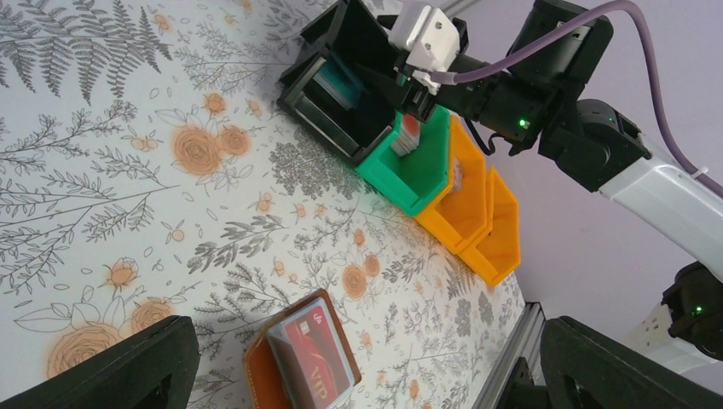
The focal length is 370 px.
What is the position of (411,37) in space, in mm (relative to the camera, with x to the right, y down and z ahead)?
(41, -142, 314)

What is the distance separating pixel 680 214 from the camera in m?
0.338

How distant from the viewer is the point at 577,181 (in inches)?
13.91

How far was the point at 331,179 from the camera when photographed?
445 millimetres

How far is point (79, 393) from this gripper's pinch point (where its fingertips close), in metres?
0.060

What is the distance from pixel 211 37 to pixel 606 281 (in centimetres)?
87.5

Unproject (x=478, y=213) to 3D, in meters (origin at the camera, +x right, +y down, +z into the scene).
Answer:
(0.187, 0.016, 0.595)

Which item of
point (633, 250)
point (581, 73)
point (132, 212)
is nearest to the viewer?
point (132, 212)

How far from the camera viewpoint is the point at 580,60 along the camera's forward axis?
30.9cm

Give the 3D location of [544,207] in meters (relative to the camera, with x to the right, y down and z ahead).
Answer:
(0.411, 0.009, 0.832)

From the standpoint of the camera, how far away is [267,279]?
34.2 centimetres

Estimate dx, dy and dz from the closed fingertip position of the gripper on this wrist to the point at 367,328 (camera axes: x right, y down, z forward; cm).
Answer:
(0.4, 11.0, 33.1)

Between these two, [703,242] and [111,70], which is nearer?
[111,70]

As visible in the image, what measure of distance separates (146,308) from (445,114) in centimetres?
46.4

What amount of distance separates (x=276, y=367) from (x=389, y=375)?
0.194 m

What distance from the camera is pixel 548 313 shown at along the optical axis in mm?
885

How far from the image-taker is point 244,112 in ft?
1.219

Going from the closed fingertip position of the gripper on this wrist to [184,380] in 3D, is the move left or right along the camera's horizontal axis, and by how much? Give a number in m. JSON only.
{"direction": "left", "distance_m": 0.046}

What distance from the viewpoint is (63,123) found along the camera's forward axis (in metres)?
0.251

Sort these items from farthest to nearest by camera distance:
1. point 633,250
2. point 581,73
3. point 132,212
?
point 633,250, point 581,73, point 132,212

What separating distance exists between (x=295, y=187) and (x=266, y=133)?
6.4 cm

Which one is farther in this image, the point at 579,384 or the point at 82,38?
the point at 82,38

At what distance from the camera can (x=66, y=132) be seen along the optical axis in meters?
0.251

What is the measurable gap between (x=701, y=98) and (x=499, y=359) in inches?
23.08

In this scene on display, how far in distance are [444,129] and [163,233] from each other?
1.354 ft

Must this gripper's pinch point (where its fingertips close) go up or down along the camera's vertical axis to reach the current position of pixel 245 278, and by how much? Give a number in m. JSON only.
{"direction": "down", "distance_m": 0.031}

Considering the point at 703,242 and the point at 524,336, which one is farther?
the point at 524,336
